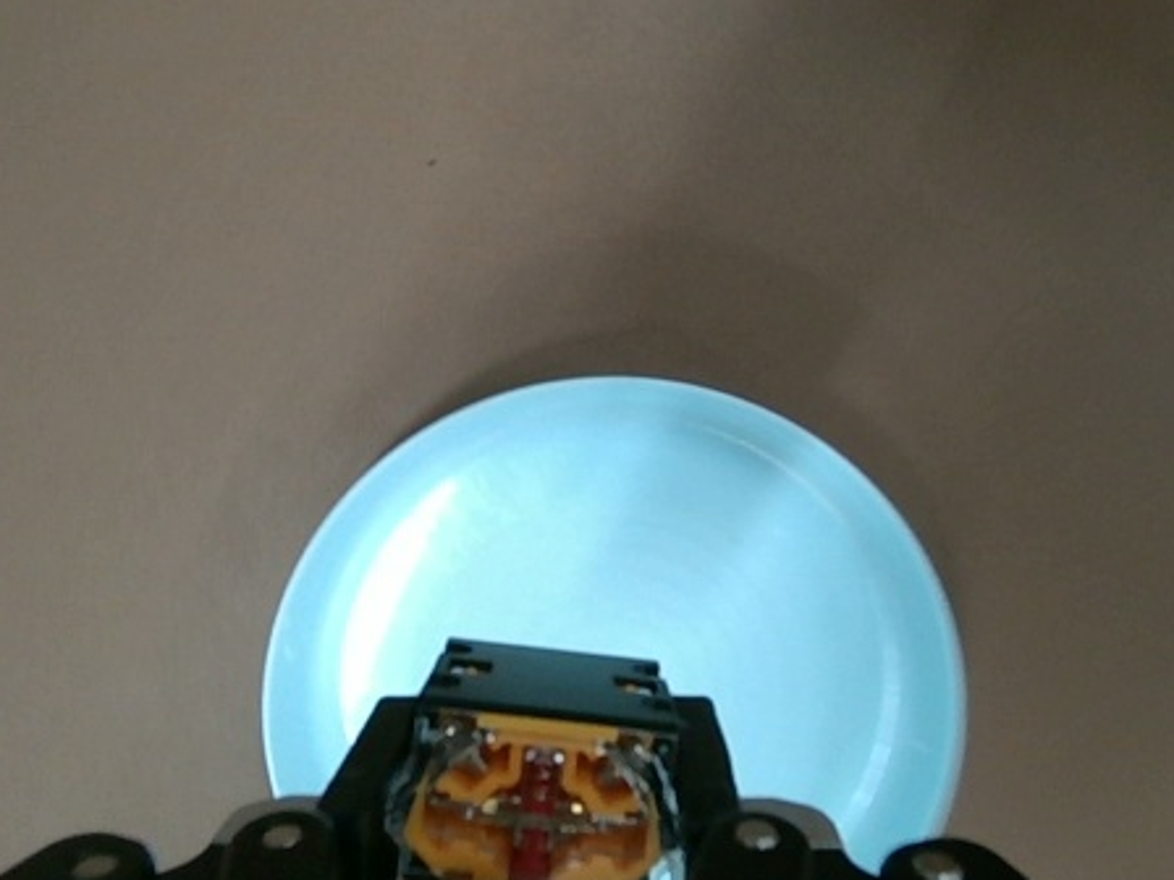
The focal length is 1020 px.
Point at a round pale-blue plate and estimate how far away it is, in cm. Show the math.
Location: (624, 548)
Edges: (297, 566), (961, 648)
Span in pixels = √((961 - 297)² + (648 - 566)²) = 669 px
Physical span ≈ 17.5 cm
Distance from the camera = focal length · physical span / span in pixels = 1020 · 17.5 / 669 = 26.7 cm
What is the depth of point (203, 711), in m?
0.280
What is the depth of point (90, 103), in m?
0.260
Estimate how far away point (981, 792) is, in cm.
29.0
